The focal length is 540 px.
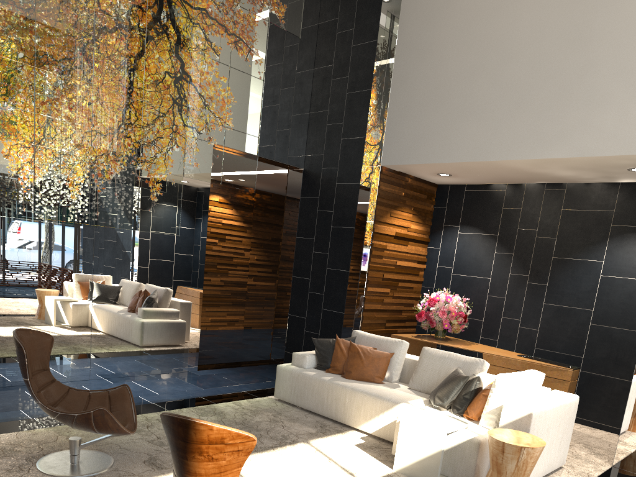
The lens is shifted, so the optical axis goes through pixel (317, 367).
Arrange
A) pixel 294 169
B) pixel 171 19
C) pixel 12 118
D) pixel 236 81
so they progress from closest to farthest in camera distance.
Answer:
1. pixel 12 118
2. pixel 171 19
3. pixel 236 81
4. pixel 294 169

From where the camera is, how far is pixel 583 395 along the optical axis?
6.38 metres

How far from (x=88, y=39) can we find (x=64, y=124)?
717 millimetres

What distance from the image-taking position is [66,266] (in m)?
5.50

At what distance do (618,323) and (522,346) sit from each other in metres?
1.14

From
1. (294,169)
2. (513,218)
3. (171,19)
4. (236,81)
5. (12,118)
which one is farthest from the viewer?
(294,169)

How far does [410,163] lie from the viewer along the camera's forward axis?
6.31 m

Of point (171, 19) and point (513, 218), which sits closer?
point (171, 19)

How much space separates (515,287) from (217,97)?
13.7 ft

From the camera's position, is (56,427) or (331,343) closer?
(56,427)

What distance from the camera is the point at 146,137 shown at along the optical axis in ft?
16.0

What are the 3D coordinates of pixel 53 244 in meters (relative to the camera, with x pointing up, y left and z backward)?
(1.23, 2.65, -5.37)

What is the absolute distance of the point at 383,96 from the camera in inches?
257

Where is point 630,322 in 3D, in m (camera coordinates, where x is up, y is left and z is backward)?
(0.50, -3.50, -5.99)

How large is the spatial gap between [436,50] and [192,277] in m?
3.81

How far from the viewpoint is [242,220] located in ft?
34.4

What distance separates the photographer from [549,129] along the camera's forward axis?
5.22 meters

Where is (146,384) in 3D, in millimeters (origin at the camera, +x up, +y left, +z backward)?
(-192, 1937, -6042)

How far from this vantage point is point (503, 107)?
551 centimetres

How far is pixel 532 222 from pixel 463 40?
223cm

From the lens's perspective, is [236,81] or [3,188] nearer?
[3,188]

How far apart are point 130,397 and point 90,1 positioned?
3.21m

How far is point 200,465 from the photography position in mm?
2146
